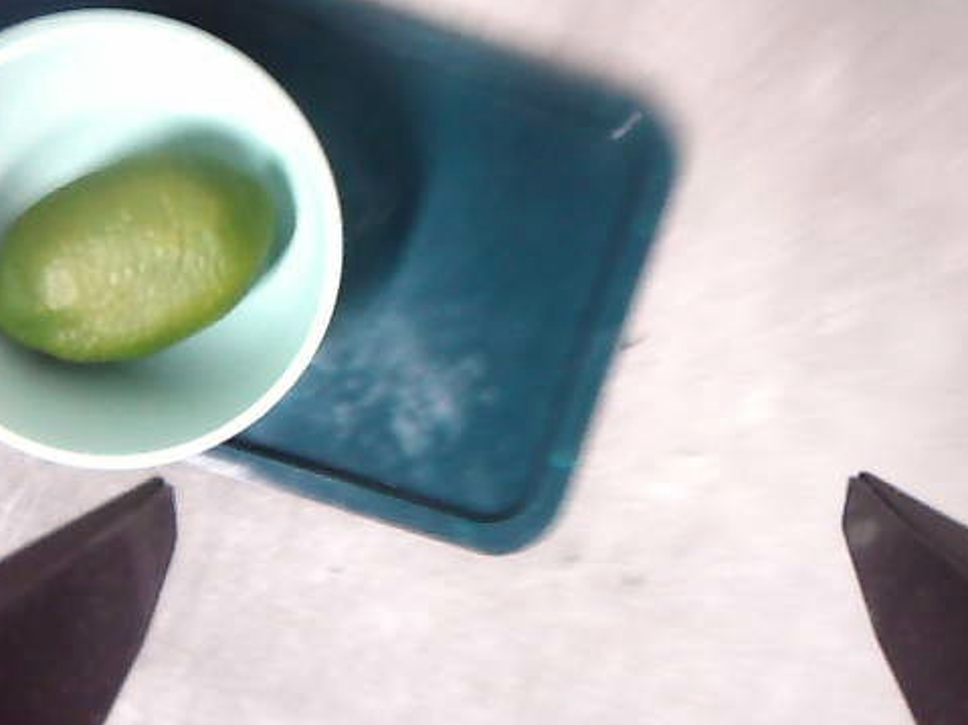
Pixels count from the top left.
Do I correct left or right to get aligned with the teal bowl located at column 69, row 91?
left
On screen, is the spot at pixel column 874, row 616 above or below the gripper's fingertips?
below
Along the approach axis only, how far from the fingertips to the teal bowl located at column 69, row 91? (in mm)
153
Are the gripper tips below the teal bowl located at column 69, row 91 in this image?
yes
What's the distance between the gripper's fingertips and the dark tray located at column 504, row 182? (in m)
0.192
